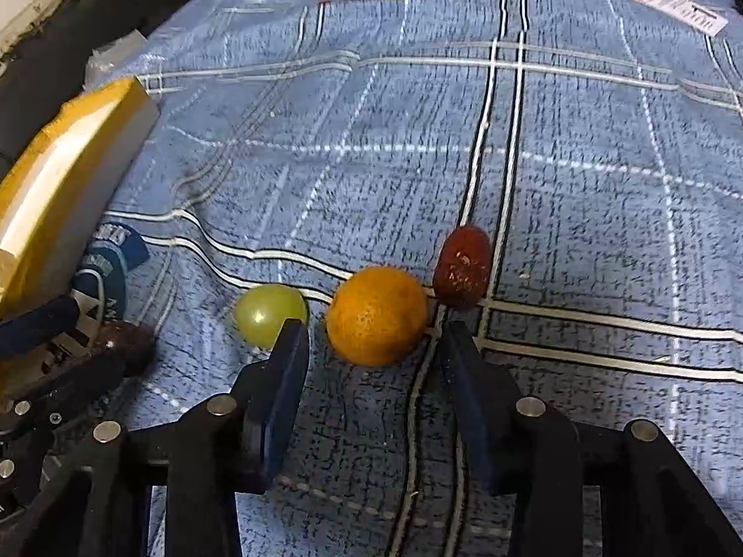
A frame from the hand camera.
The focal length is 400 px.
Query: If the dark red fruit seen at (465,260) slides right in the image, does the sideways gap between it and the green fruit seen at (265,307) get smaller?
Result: No
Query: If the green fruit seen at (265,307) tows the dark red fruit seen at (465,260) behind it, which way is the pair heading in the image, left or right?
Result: Left
